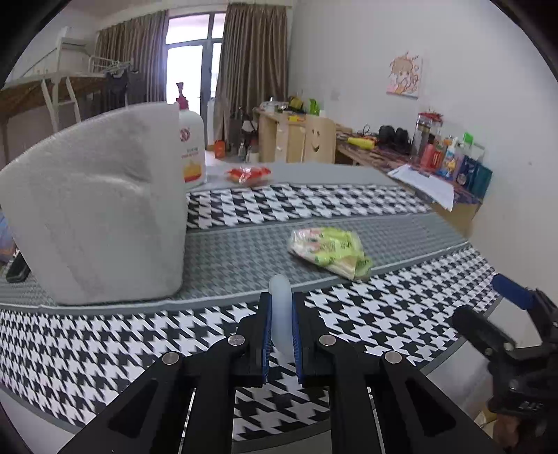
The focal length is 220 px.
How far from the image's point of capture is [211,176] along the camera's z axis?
0.41m

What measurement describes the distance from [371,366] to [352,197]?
364 millimetres

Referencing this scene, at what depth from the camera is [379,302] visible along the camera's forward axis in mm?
196

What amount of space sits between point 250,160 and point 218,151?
2.355ft

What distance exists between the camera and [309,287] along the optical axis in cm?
20.8

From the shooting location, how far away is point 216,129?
3.04 meters

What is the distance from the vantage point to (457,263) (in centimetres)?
25.3

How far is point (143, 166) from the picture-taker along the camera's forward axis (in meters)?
0.11

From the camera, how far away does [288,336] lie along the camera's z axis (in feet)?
0.37

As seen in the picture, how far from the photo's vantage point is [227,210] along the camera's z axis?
1.023 feet

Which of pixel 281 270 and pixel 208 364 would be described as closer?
pixel 208 364

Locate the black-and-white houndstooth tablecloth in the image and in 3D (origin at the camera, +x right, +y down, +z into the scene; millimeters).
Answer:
(366, 314), at (81, 67, 184)

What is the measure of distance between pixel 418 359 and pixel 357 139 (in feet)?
3.04

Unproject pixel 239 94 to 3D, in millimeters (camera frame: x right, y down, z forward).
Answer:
(-656, -2340, 2757)

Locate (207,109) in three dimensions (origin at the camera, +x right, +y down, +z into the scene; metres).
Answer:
(-1.218, -2.225, 2.934)

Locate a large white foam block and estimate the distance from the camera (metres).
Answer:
(97, 216), 0.109 metres

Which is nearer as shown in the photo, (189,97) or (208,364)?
(208,364)

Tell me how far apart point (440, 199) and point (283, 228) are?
1.662 ft

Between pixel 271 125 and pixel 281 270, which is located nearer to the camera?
pixel 281 270
